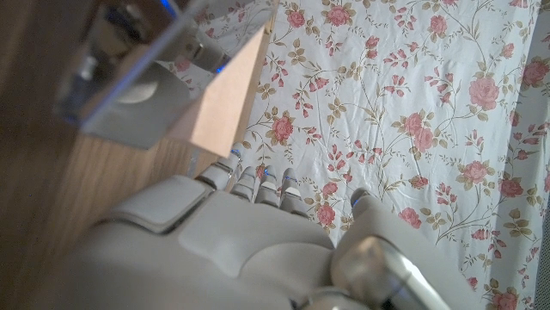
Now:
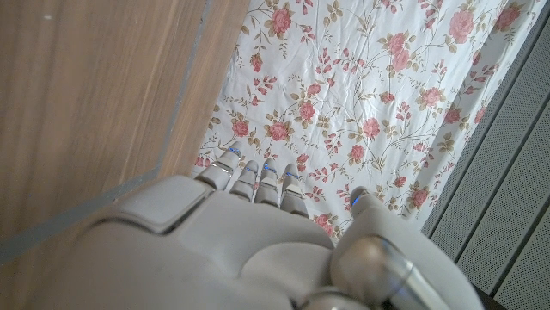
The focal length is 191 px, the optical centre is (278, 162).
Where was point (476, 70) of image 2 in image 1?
[520, 131]
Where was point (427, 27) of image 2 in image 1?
[444, 101]
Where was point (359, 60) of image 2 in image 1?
[375, 149]
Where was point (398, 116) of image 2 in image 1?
[440, 201]
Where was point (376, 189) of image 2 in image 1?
hidden
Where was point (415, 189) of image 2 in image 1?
[495, 292]
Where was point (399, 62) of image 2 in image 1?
[422, 142]
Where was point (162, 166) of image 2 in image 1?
out of view
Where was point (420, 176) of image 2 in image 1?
[495, 272]
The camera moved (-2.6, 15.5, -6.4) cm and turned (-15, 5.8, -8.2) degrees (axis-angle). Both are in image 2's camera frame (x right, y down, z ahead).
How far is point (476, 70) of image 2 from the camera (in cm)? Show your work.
Match in image 1: (520, 131)
Lens distortion: small, but non-square pixels can throw off triangulation
Depth by eye ≈ 65.3 cm
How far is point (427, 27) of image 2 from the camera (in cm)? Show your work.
Match in image 1: (444, 101)
Lens distortion: small, but non-square pixels can throw off triangulation
Depth by eye ≈ 59.3 cm
